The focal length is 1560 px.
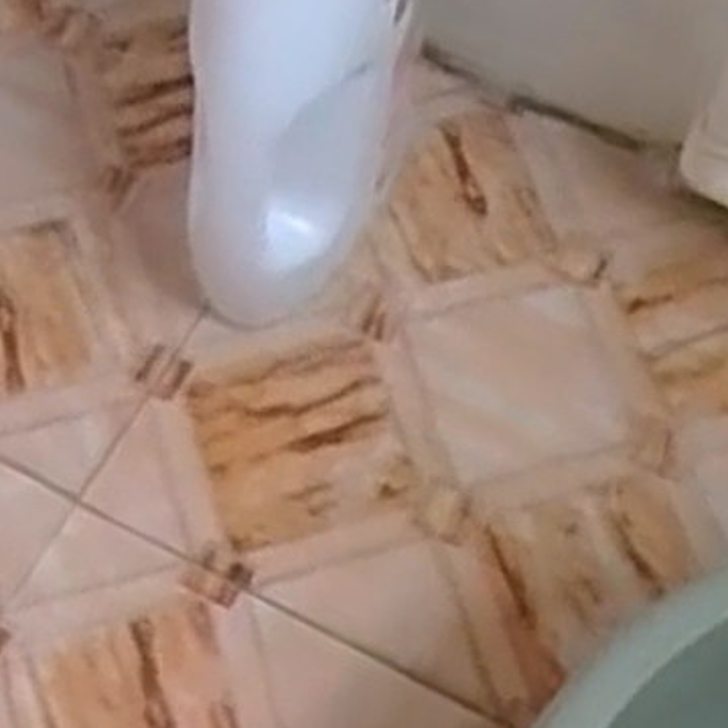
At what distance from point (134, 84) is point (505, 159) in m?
0.20

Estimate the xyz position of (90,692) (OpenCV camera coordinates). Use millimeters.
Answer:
(-115, 138, 664)

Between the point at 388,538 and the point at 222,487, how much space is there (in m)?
0.08

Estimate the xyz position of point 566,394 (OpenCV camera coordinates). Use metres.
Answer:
(0.095, 0.014, 0.727)

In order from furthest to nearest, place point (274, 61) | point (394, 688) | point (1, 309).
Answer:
1. point (1, 309)
2. point (394, 688)
3. point (274, 61)

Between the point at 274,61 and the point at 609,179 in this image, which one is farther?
the point at 609,179

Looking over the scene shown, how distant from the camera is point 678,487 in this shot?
28.01 inches

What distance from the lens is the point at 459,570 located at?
0.69 m

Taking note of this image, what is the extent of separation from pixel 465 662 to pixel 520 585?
0.142 ft

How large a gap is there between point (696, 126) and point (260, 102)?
0.705 ft

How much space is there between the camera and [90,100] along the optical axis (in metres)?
0.80

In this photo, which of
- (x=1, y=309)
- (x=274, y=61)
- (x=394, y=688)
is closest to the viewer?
(x=274, y=61)

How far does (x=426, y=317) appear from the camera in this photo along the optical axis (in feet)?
2.44

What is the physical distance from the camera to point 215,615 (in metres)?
0.68

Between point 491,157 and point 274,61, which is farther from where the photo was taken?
point 491,157

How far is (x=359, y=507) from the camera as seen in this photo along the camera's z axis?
0.70 metres

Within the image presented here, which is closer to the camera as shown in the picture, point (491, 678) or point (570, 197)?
point (491, 678)

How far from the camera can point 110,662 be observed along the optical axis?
66.9 cm

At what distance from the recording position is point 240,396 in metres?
0.72

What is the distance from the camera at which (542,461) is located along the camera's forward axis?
71.4 centimetres

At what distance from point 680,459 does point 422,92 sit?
0.762 feet

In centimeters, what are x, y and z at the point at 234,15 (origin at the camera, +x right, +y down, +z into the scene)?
(-5.0, -13.4, 59.5)

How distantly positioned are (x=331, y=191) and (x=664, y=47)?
165mm
